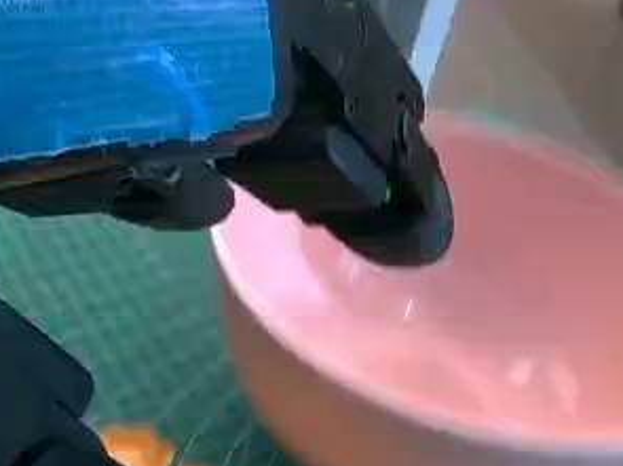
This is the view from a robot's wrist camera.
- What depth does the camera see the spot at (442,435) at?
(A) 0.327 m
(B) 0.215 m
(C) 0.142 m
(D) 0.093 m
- B
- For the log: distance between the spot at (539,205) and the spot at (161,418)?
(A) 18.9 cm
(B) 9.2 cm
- A
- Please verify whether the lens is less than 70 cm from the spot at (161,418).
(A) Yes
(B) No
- A
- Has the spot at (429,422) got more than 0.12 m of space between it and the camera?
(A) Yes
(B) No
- A
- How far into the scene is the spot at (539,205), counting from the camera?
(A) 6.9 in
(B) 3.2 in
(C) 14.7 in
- C
